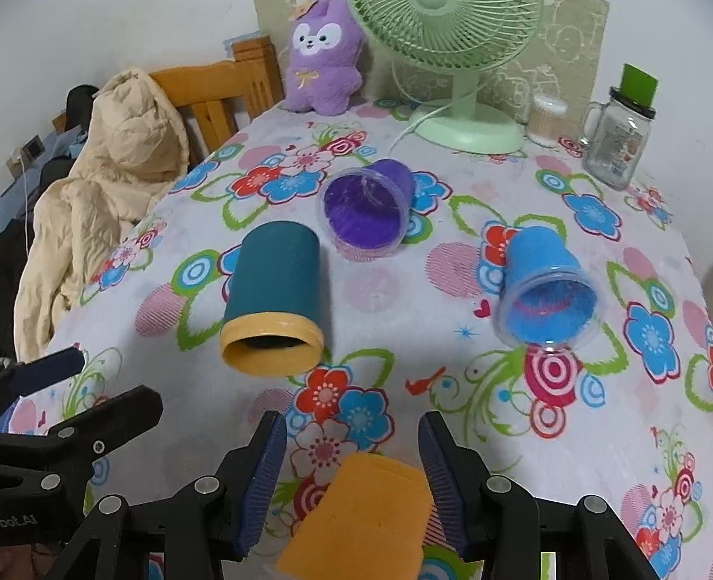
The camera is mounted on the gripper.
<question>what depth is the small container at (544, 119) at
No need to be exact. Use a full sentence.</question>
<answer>From the lens, the small container at (544, 119) is about 16 in away.</answer>
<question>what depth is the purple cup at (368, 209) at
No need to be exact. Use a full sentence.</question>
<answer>From the lens, the purple cup at (368, 209) is about 13 in away.</answer>
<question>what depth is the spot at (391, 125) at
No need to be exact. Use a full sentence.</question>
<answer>From the lens, the spot at (391, 125) is about 18 in away.</answer>
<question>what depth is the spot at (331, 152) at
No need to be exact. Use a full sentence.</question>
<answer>From the lens, the spot at (331, 152) is about 16 in away.</answer>
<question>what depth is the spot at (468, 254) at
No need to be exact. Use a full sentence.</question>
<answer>From the lens, the spot at (468, 254) is about 11 in away.</answer>
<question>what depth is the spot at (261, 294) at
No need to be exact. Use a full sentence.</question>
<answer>From the lens, the spot at (261, 294) is about 8 in away.</answer>
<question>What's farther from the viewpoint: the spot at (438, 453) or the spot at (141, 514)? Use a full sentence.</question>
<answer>Given the spot at (438, 453) and the spot at (141, 514), the farther one from the lens is the spot at (438, 453).</answer>
